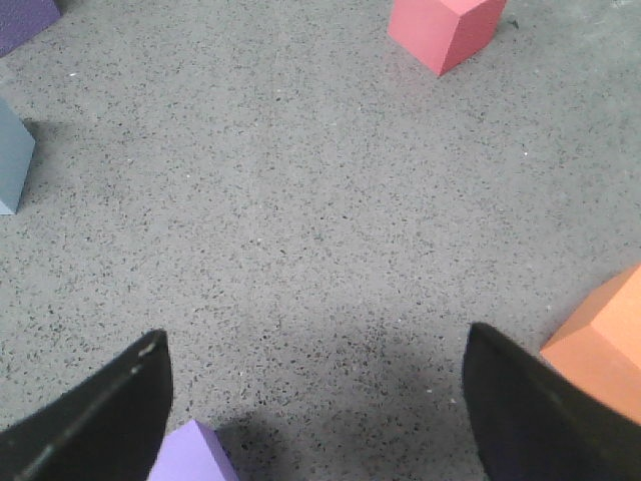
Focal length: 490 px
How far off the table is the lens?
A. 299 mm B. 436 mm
A
